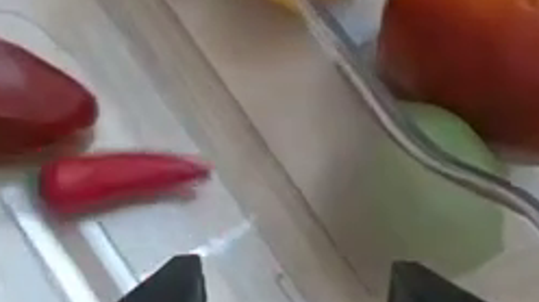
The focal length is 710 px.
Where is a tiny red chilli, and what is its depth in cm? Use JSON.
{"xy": [98, 181], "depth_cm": 22.5}
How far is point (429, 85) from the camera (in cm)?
23.1
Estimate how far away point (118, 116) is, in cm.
24.7
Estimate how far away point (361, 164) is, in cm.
26.3
